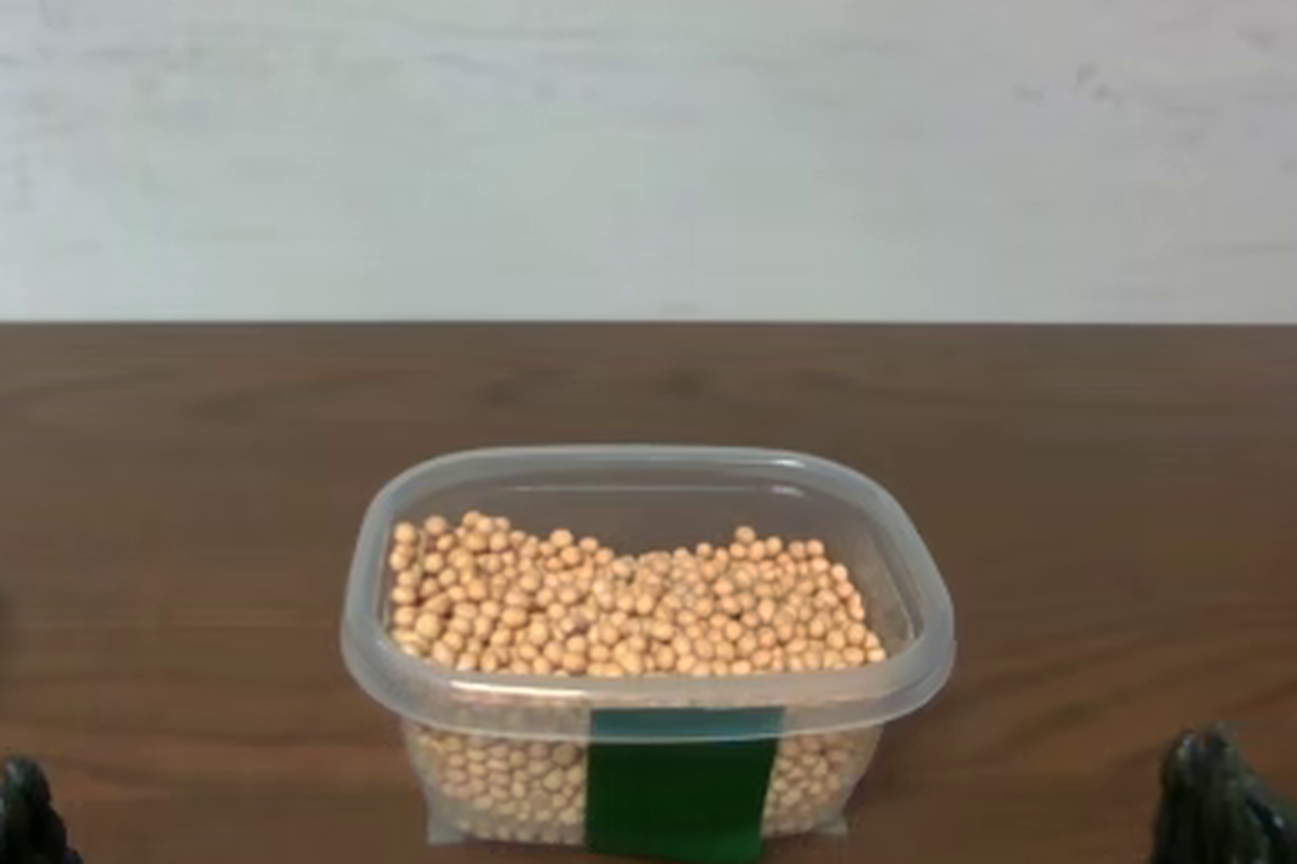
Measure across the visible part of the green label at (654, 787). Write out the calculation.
Physical size ≈ 4.4 cm
Endpoints: (588, 787), (765, 787)
Size in pixels = 765 − 588 = 177 px
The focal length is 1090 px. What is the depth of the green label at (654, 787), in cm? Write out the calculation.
Distance from the camera = focal length × physical size ÷ size in pixels = 1090 × 4.4 ÷ 177 = 27.1 cm
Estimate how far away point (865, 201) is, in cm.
60.4
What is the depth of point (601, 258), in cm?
60.8
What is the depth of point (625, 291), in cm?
62.0
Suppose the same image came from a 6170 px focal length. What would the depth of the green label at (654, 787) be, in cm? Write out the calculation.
Distance from the camera = focal length × physical size ÷ size in pixels = 6170 × 4.4 ÷ 177 = 153.4 cm
